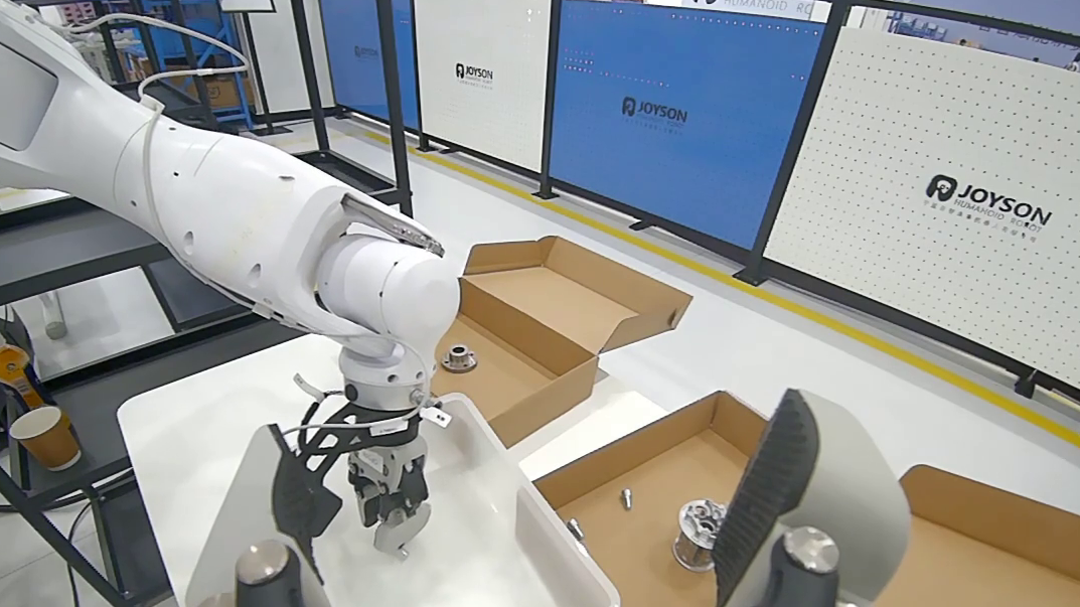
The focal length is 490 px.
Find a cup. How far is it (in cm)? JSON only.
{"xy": [45, 432], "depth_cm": 71.8}
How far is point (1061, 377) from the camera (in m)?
1.483
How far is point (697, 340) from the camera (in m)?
1.726
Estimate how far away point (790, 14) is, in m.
1.795
